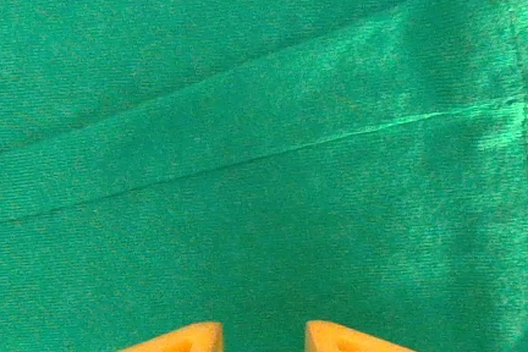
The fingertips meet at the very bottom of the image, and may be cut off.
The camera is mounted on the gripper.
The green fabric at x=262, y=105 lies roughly 49 millimeters from the fingertips.
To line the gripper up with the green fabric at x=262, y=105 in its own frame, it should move 1 millimeter to the left and 38 millimeters up.
